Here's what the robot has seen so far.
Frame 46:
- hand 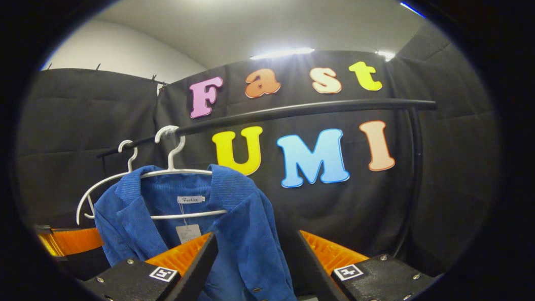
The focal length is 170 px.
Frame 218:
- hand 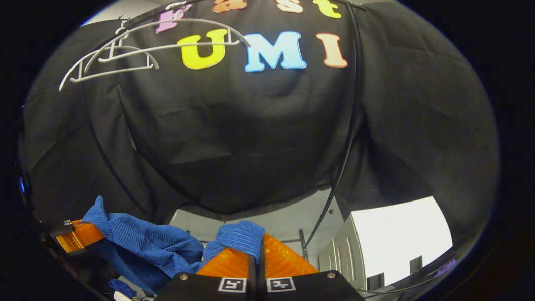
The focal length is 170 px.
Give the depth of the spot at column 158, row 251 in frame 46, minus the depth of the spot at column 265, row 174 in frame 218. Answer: -0.872 meters
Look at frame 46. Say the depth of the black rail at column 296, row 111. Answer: approximately 0.204 meters
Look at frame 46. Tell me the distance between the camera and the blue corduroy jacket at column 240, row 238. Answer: approximately 0.282 meters
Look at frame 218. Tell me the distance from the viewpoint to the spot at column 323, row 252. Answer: approximately 0.639 meters
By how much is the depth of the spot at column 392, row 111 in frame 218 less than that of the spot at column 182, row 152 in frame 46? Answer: 0.350 meters
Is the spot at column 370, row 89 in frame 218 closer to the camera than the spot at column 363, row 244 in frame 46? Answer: no
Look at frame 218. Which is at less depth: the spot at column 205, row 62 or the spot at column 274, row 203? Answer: the spot at column 205, row 62
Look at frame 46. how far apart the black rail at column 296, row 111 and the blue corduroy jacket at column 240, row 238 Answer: approximately 0.285 meters
